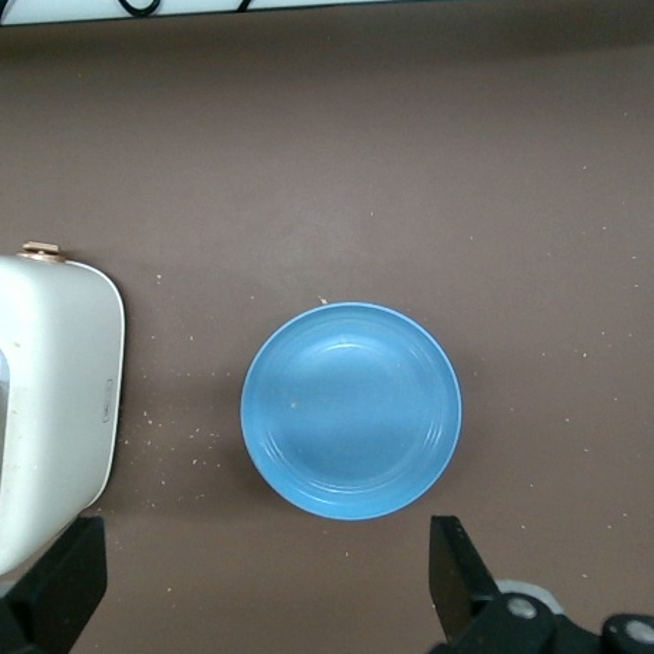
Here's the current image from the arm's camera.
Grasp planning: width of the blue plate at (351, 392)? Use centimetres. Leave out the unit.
19.7

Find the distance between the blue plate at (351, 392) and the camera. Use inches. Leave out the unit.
20.1

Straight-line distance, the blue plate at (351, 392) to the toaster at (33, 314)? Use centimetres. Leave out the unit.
27.8

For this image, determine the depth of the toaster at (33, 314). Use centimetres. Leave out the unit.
35.7

